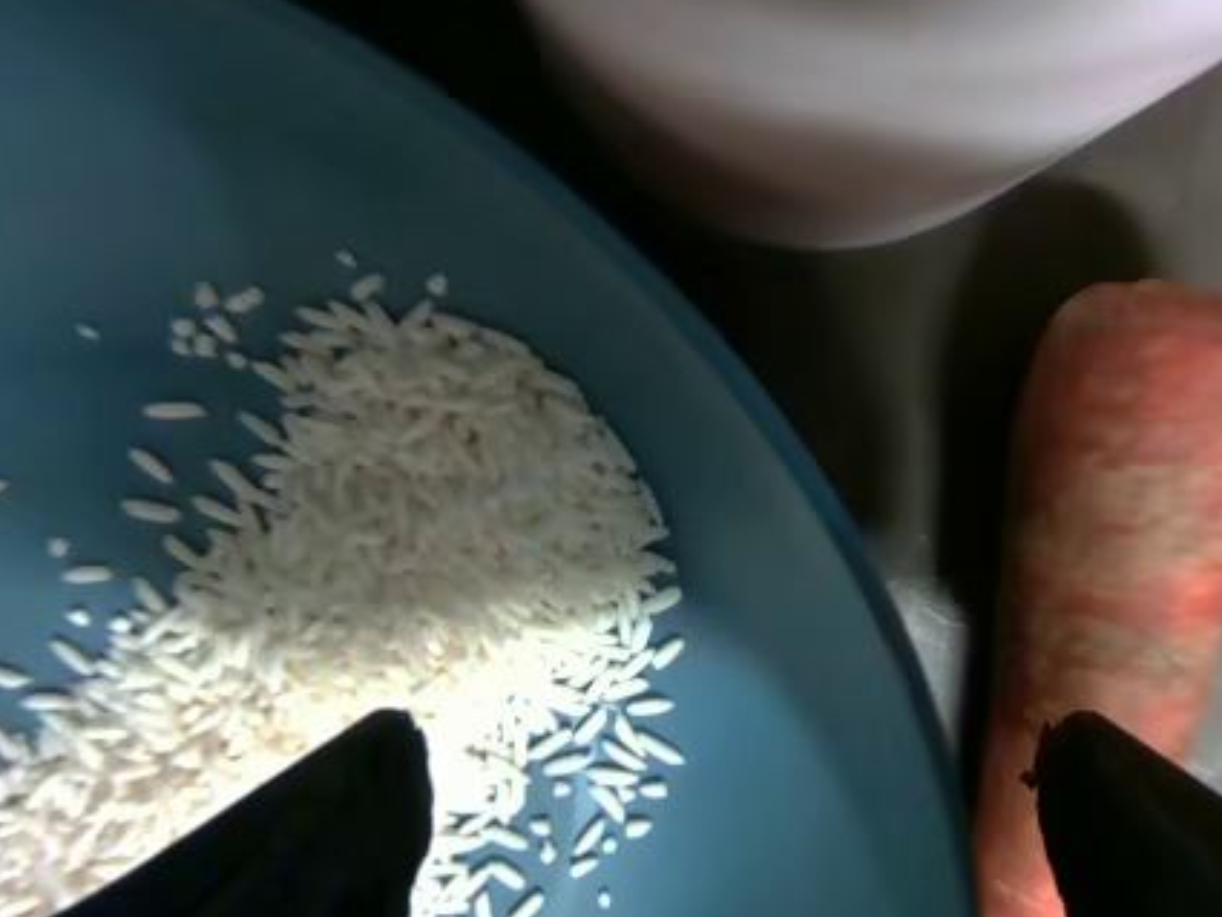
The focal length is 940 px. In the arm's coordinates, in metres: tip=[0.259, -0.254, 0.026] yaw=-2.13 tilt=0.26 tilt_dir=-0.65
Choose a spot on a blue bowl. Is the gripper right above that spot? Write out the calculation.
Blue bowl: at (102, 133)
Where the gripper would land: (719, 654)
Gap right in the image: about -0.073 m
Gap up in the image: about 0.063 m
Image right, in the arm's axes = (cos(yaw), sin(yaw)) = (cos(-2.13), sin(-2.13)) = (-0.531, -0.848)
Image up, in the arm's axes = (-sin(yaw), cos(yaw)) = (0.848, -0.531)
Move = gap right * image right + gap up * image up = -0.073 * (-0.531, -0.848) + 0.063 * (0.848, -0.531) = (0.092, 0.028) m
New position = tip + move = (0.259, -0.254) + (0.092, 0.028) = (0.351, -0.226) m
Length of the move = sqrt(0.092^2 + 0.028^2) = 0.096 m
Lined up (within 0.02 m)? 0.096 >= 0.02, so no
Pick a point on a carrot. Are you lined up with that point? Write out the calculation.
Carrot: at (1142, 403)
Where the gripper would land: (719, 654)
Gap right in the image: about 0.044 m
Gap up in the image: about 0.036 m
Image right, in the arm's axes = (cos(yaw), sin(yaw)) = (cos(-2.13), sin(-2.13)) = (-0.531, -0.848)
Image up, in the arm's axes = (-sin(yaw), cos(yaw)) = (0.848, -0.531)
Move = gap right * image right + gap up * image up = 0.044 * (-0.531, -0.848) + 0.036 * (0.848, -0.531) = (0.007, -0.056) m
New position = tip + move = (0.259, -0.254) + (0.007, -0.056) = (0.266, -0.310) m
Length of the move = sqrt(0.007^2 + (-0.056)^2) = 0.056 m
Lined up (within 0.02 m)? 0.056 >= 0.02, so no
